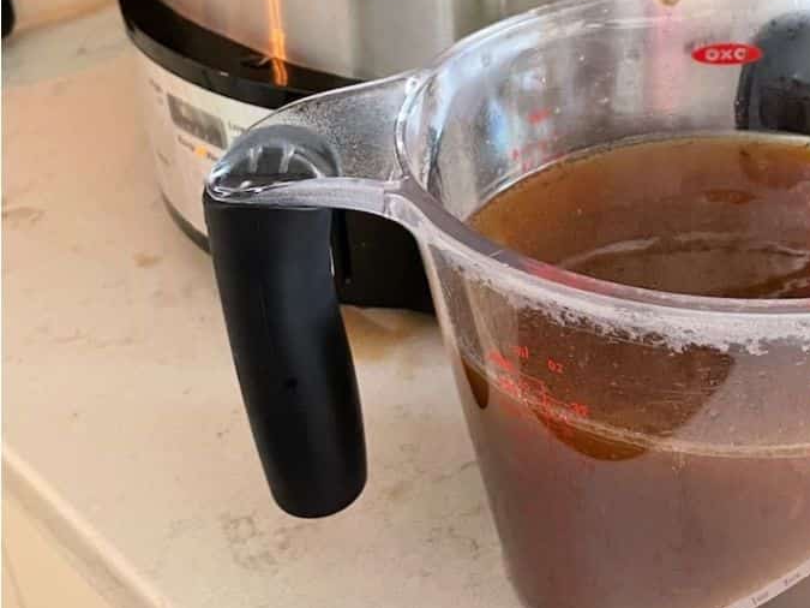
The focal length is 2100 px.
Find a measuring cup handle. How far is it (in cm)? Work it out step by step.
Location: (300, 281)
Edge pixels: (292, 513), (311, 96)
Size in the image = sqrt((311 - 292)**2 + (513 - 96)**2) = 417 px
Physical size ~ 9.3 cm
Distance from the camera = focal length * physical size / size in the image = 2100 * 9.3 / 417 = 46.8 cm
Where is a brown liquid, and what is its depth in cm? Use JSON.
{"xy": [702, 422], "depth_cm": 43.8}
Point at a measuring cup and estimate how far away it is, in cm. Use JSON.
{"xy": [655, 381], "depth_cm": 43.5}
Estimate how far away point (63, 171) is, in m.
0.68
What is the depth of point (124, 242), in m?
0.64
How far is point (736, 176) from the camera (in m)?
0.52
